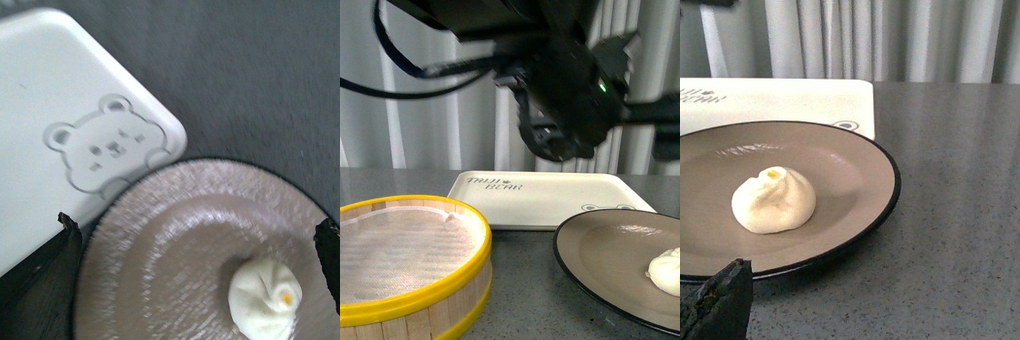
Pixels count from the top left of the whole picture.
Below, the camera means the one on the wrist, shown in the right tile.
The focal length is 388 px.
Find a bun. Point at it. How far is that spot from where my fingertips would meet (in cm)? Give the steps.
Where the fingertips would meet: pixel (900, 271), depth ≈ 10.0 cm
Bun: pixel (771, 201), depth ≈ 26.3 cm
Ahead = object depth - fingertip depth = 26.3 - 10.0 = 16.3 cm
Right of the fingertips ≈ -7.5 cm
Down from the fingertips ≈ -1.1 cm
Straight-line distance = √(ahead² + right² + down²) = √(16.3² + (-7.5)² + (-1.1)²) = 18.0 cm
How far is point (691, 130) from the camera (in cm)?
50.0
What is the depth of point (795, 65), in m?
0.694
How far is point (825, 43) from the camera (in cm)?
67.6
